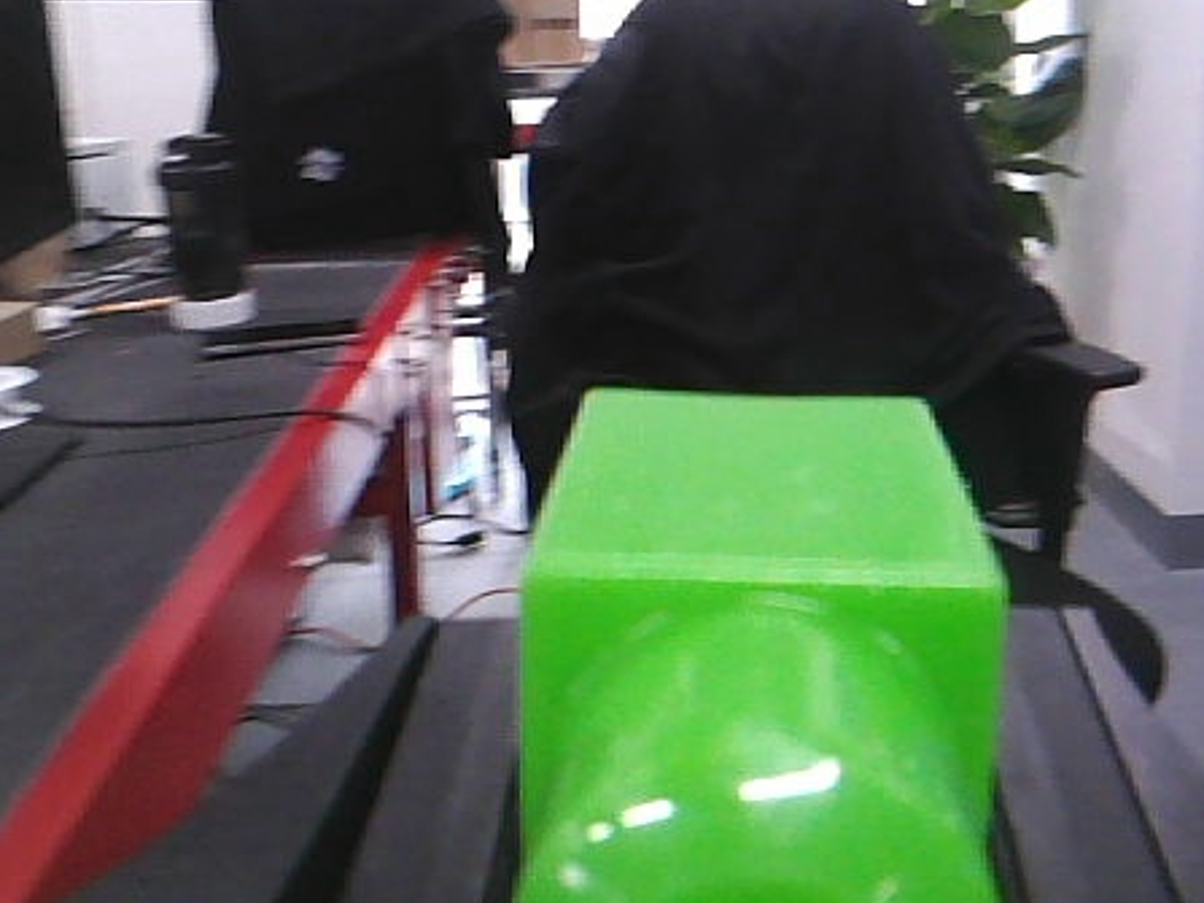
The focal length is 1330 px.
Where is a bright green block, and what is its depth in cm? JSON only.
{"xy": [760, 513], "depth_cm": 9.5}
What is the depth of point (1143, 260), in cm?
292.8
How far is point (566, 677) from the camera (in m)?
0.086
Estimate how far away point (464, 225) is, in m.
2.155
